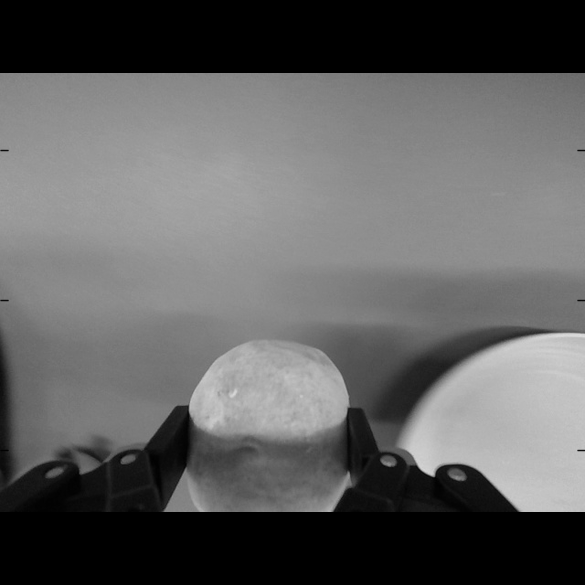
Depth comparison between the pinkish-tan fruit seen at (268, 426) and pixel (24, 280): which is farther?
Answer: Pixel (24, 280) lies farther out.
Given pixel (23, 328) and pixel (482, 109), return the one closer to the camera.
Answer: The nearer one is pixel (482, 109).
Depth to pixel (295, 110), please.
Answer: Roughly 26.6 cm.
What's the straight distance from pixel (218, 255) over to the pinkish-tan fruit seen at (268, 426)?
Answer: Straight line: 18.3 cm.
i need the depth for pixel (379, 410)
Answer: It's about 29.2 cm away.
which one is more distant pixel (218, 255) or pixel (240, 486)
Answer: I think pixel (218, 255).
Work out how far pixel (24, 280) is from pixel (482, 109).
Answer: My estimate is 39.7 cm.
